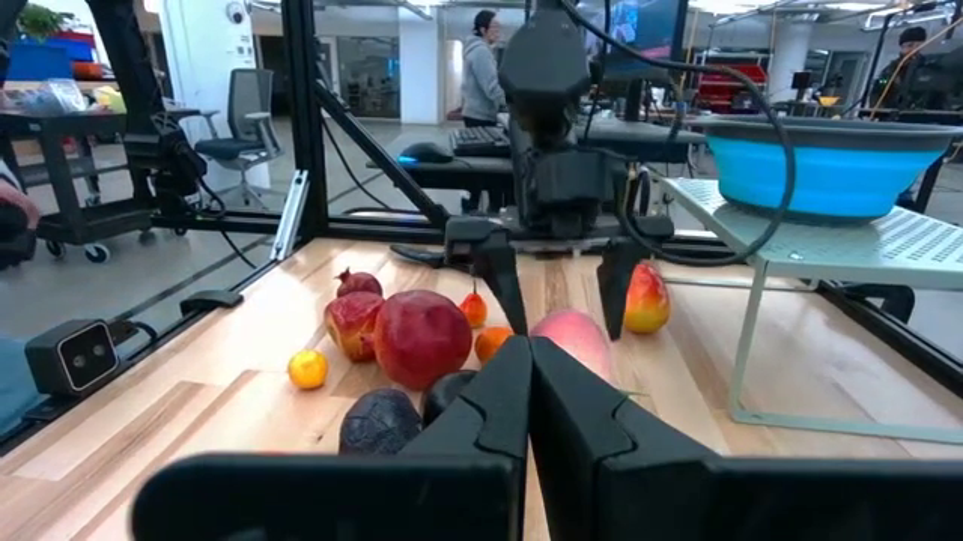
1. Starting at the gripper's fingertips, how far do you go along each camera axis (x right, y forward, z up) to get to the peach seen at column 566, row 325? Answer in meters as x, y, z.
[0.052, 0.259, -0.020]
